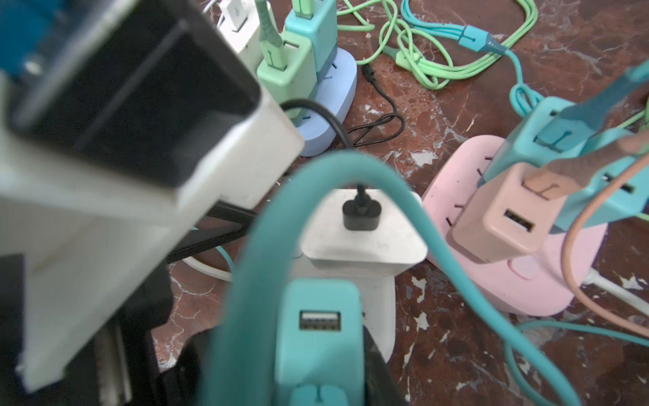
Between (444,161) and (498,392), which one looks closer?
(498,392)

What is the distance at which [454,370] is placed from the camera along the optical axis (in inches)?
6.08

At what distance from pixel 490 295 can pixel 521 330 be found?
0.138ft

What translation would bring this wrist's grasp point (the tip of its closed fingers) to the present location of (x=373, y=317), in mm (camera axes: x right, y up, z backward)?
(38, -18, -55)

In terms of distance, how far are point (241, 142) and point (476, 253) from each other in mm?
141

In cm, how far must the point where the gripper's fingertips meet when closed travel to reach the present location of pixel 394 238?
5.0

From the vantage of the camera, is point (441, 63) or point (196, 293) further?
point (441, 63)

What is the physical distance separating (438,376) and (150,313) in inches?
6.90

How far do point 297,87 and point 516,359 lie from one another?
0.226 m

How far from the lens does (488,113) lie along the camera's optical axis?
207 mm

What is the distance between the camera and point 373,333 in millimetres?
149

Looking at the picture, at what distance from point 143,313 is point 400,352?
0.518 ft

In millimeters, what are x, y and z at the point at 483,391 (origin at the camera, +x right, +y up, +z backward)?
(109, -114, -149)

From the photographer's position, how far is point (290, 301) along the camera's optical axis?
70 mm

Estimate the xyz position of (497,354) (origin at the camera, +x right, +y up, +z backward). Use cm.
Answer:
(12.3, -9.5, -15.4)

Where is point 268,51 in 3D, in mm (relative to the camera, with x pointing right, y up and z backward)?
(-29, 87, -139)

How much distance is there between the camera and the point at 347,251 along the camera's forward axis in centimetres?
9.9

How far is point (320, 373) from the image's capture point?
6.4cm

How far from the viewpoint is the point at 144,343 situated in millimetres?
83

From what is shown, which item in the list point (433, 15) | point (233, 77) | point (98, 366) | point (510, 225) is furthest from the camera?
point (433, 15)

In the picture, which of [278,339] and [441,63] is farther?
[441,63]

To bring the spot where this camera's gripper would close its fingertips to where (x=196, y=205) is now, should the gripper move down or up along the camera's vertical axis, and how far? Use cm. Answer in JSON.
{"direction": "up", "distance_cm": 5.0}

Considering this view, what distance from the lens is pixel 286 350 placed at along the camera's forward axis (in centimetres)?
6.7

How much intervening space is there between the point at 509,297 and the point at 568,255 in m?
0.038

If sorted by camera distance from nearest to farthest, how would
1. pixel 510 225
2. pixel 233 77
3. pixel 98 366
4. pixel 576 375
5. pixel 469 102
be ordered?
1. pixel 233 77
2. pixel 98 366
3. pixel 510 225
4. pixel 576 375
5. pixel 469 102

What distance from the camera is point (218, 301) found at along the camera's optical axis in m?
0.187

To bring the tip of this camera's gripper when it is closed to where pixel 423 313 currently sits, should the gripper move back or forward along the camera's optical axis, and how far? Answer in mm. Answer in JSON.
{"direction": "forward", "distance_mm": 73}
